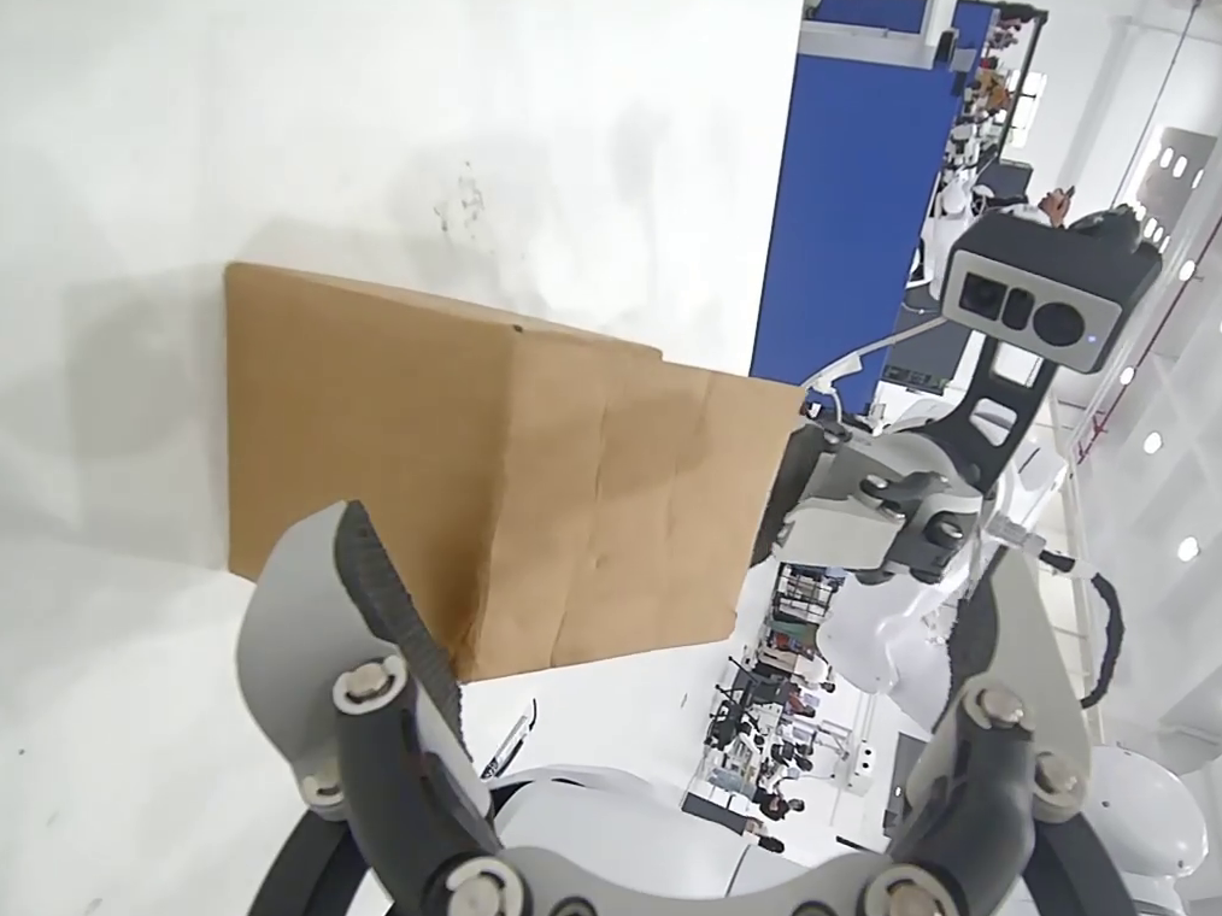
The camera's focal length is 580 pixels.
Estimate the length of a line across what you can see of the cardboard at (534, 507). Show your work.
Actual span ≈ 14.2 cm
Edges: (230, 432), (748, 560)
Span in pixels = √((748 − 230)² + (560 − 432)²) = 534 px
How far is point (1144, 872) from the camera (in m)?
0.462
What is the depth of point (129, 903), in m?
0.145
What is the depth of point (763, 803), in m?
5.932
